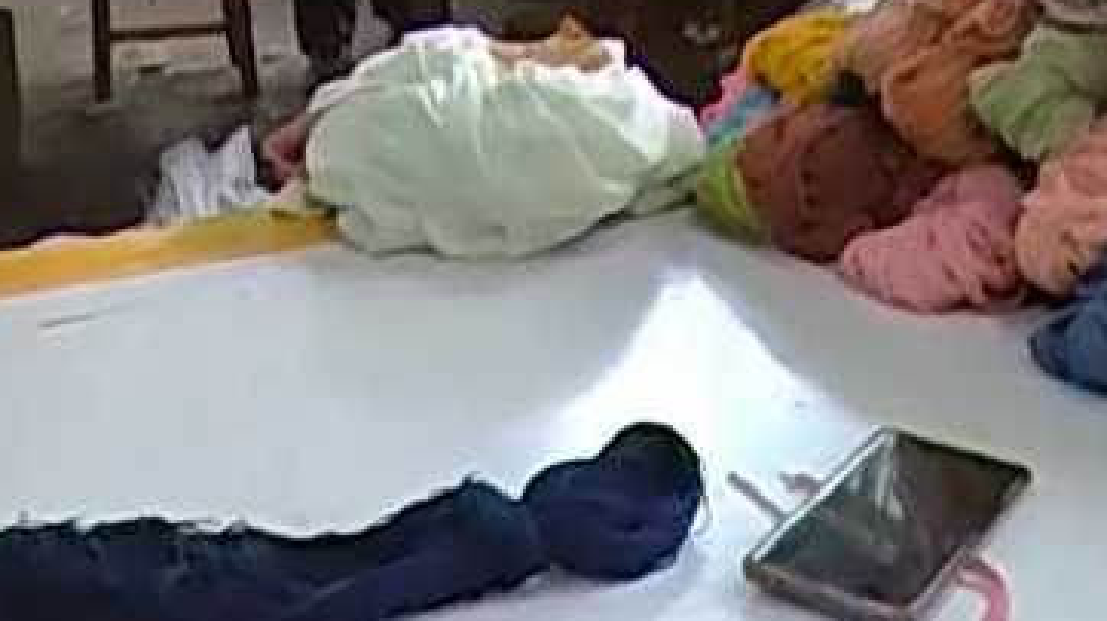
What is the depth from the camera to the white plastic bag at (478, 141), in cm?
116.3
